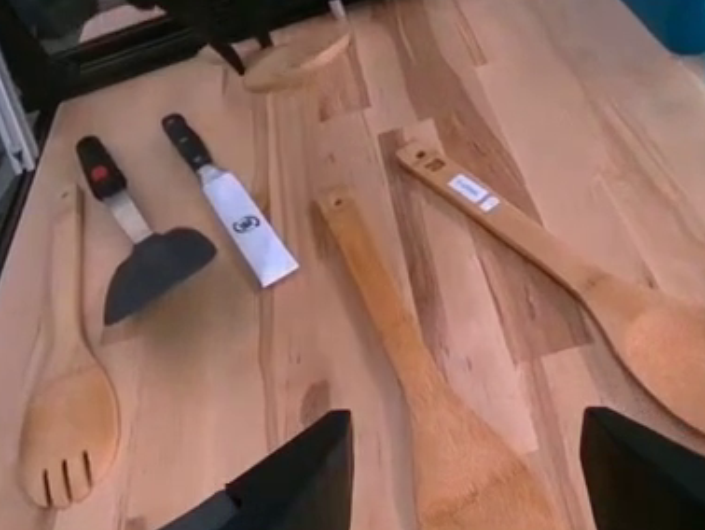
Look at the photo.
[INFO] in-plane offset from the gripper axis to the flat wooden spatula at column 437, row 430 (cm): left by 0.3, down by 10.0
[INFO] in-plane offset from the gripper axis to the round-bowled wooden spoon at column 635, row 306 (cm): right by 10.0, down by 4.3
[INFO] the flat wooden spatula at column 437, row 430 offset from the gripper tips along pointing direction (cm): 17.3
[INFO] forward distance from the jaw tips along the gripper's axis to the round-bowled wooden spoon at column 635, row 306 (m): 0.201
